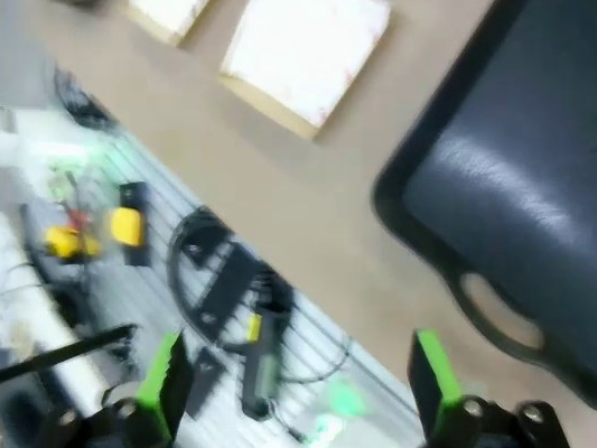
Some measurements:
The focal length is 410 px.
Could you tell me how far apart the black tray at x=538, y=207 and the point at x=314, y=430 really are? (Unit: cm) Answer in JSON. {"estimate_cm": 43.4}
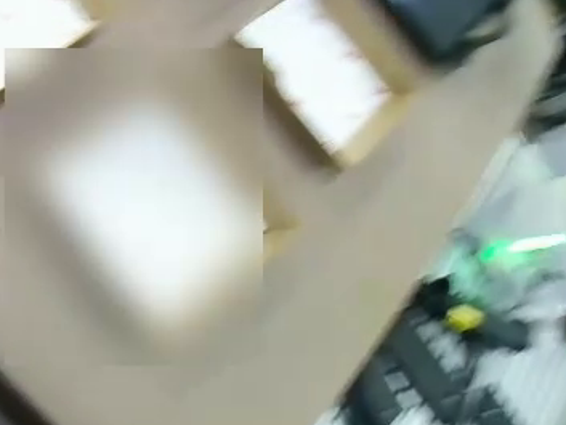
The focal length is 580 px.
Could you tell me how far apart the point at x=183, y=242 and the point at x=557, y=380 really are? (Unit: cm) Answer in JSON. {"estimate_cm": 72.9}
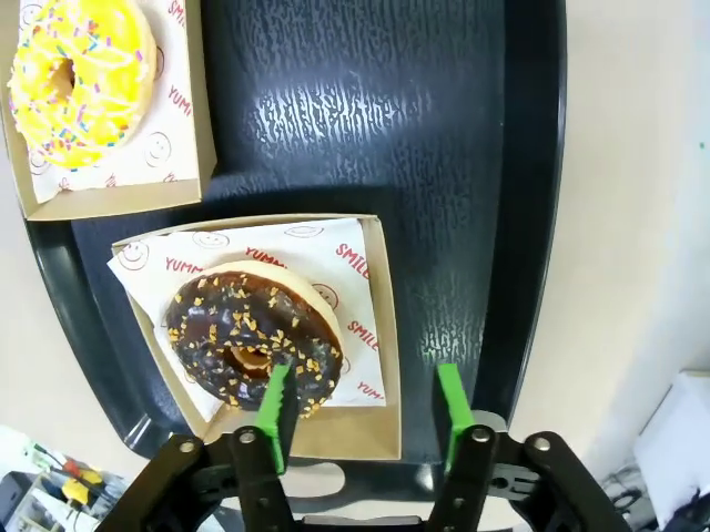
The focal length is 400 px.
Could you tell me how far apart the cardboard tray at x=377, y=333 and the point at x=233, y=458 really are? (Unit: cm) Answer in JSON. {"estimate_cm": 10.8}
